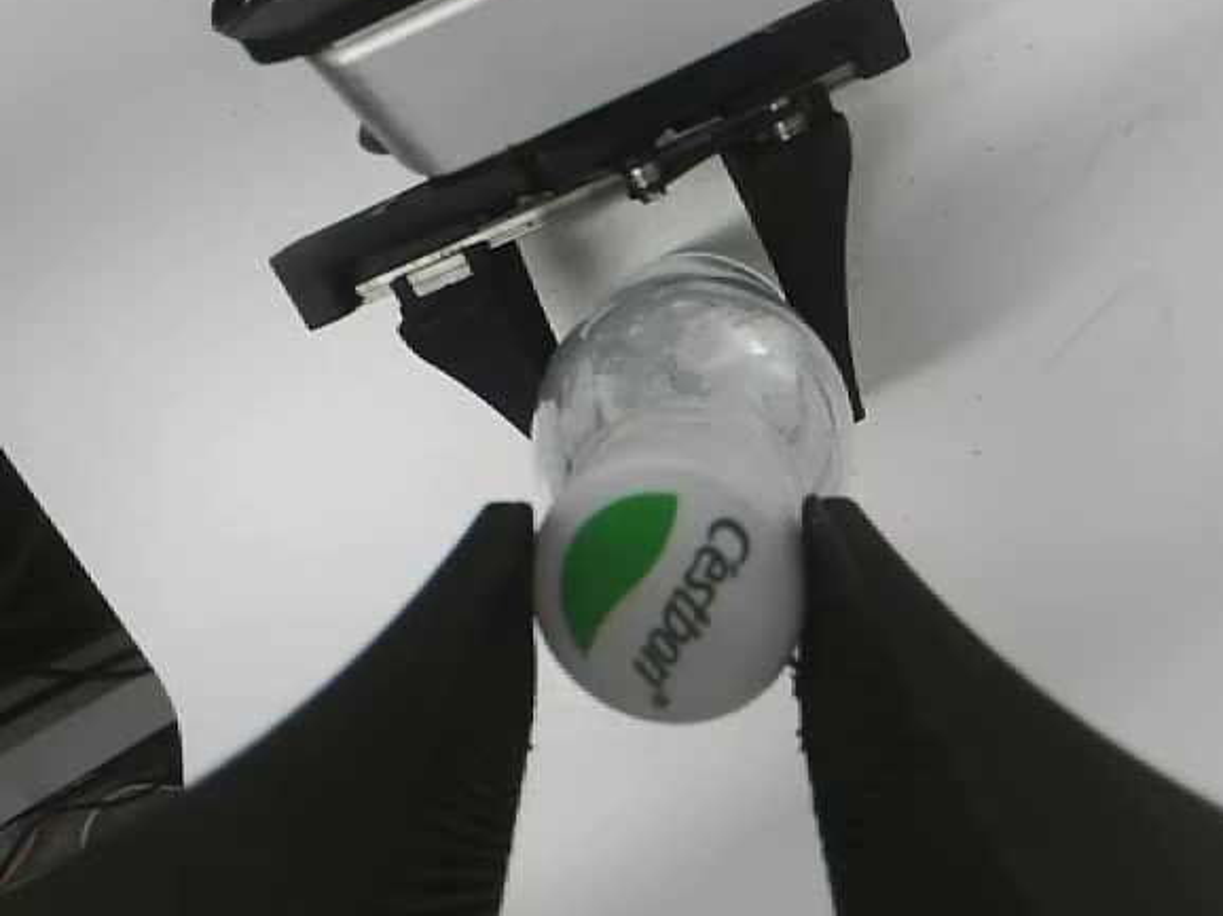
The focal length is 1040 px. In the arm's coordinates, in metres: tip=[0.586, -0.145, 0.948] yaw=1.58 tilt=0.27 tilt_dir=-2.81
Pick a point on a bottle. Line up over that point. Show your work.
Bottle: pixel (688, 377)
Spot straight below the gripper: (672, 586)
Error right in the image ≈ 0.000 m
Error up in the image ≈ 0.019 m
Image right, in the arm's axes = (cos(yaw), sin(yaw)) = (cos(1.58), sin(1.58)) = (-0.009, 1.000)
Image up, in the arm's axes = (-sin(yaw), cos(yaw)) = (-1.000, -0.009)
Move = error right × image right + error up × image up = 0.000 × (-0.009, 1.000) + 0.019 × (-1.000, -0.009) = (-0.019, 0.000) m
New position = tip + move = (0.586, -0.145) + (-0.019, 0.000) = (0.567, -0.145) m
Length of the move = √((-0.019)² + 0.000²) = 0.019 m
Lined up to begin with (within 0.02 m)? 0.019 < 0.02, so yes
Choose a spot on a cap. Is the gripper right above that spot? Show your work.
Cap: pixel (667, 601)
Spot straight below the gripper: (672, 586)
Error right in the image ≈ 0.000 m
Error up in the image ≈ 0.004 m
Image right, in the arm's axes = (cos(yaw), sin(yaw)) = (cos(1.58), sin(1.58)) = (-0.009, 1.000)
Image up, in the arm's axes = (-sin(yaw), cos(yaw)) = (-1.000, -0.009)
Move = error right × image right + error up × image up = 0.000 × (-0.009, 1.000) + 0.004 × (-1.000, -0.009) = (-0.004, 0.000) m
New position = tip + move = (0.586, -0.145) + (-0.004, 0.000) = (0.582, -0.145) m
Length of the move = √((-0.004)² + 0.000²) = 0.004 m
Lined up (within 0.02 m)? 0.004 < 0.02, so yes
